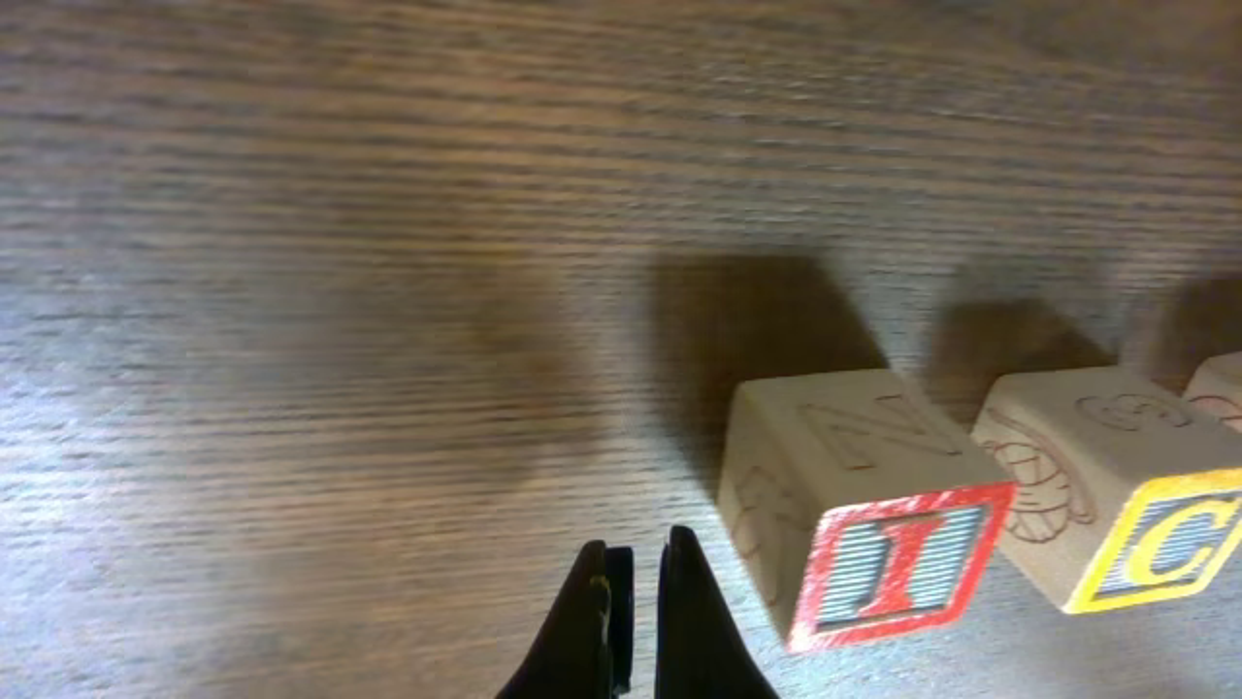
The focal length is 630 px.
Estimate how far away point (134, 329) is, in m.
0.081
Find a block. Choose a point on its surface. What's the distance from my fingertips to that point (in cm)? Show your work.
Where the fingertips would meet: pixel (616, 573), depth ≈ 9.5 cm
Block: pixel (864, 492), depth ≈ 8.1 cm
Ahead = object depth − fingertip depth = 8.1 − 9.5 = -1.4 cm
Right of the fingertips ≈ 3.2 cm
Down from the fingertips ≈ -1.5 cm
Distance = √(ahead² + right² + down²) = √((-1.4)² + 3.2² + (-1.5)²) = 3.8 cm
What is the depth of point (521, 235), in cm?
8.6
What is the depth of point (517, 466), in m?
0.104
